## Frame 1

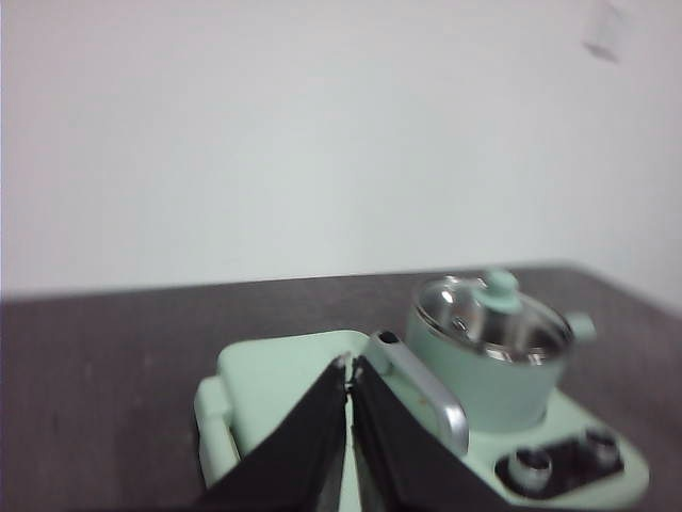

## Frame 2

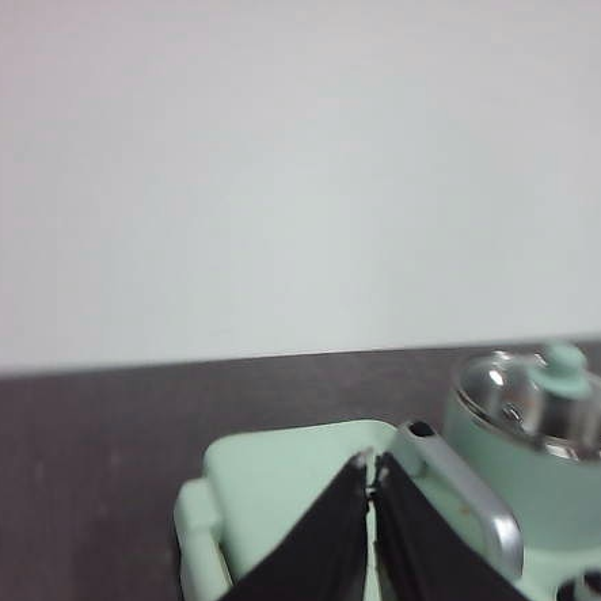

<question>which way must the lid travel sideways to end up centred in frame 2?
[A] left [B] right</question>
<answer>A</answer>
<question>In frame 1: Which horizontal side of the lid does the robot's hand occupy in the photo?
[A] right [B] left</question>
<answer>B</answer>
